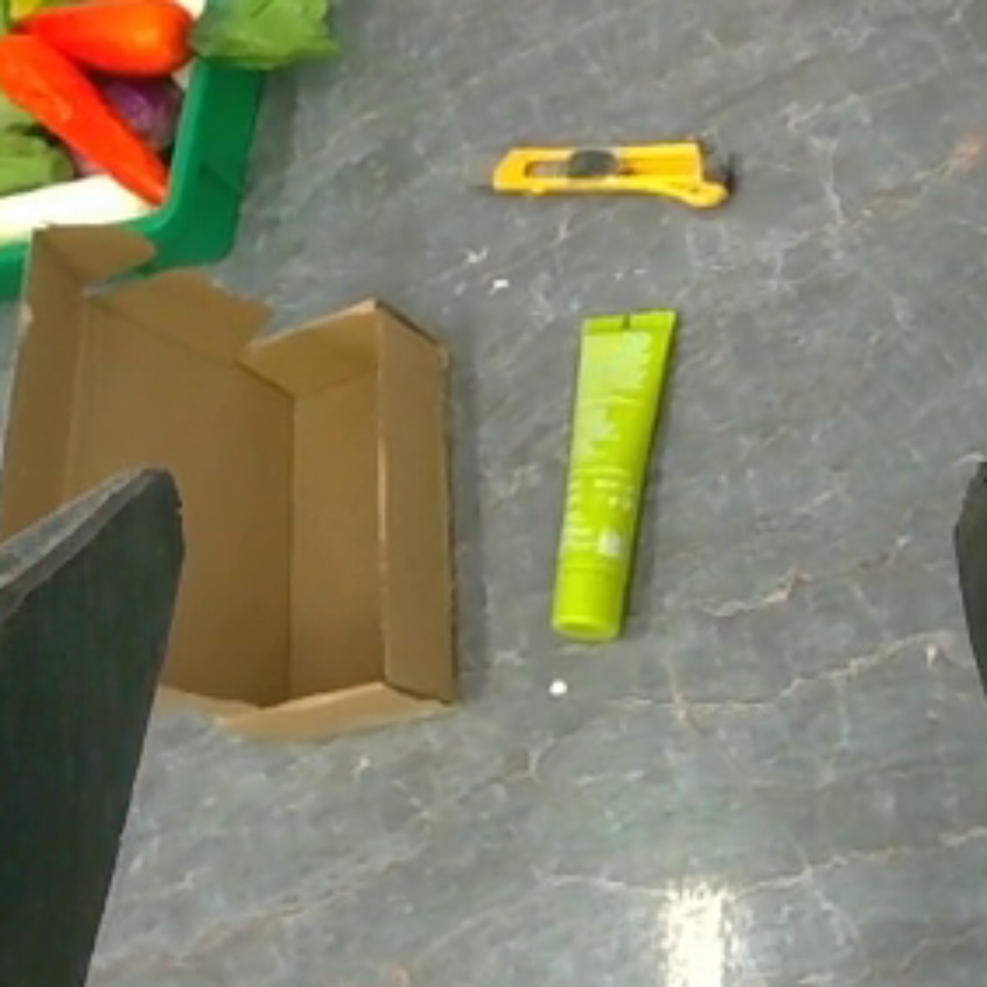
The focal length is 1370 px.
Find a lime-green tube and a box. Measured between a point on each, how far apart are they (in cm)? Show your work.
Lime-green tube: at (628, 351), depth ≈ 62.0 cm
Box: at (299, 439), depth ≈ 69.4 cm
Difference in the image plane ≈ 17.0 cm
Depth difference = 69.4 - 62.0 = 7.4 cm
Distance = √(difference in the image plane² + depth difference²) = √(17.0² + 7.4²) = 18.5 cm
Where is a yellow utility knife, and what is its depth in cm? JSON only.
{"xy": [687, 176], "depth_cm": 64.7}
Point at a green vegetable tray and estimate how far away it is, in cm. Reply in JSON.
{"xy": [190, 232], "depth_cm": 73.9}
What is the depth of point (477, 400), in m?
0.658
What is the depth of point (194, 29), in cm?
75.1
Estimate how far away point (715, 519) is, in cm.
58.1
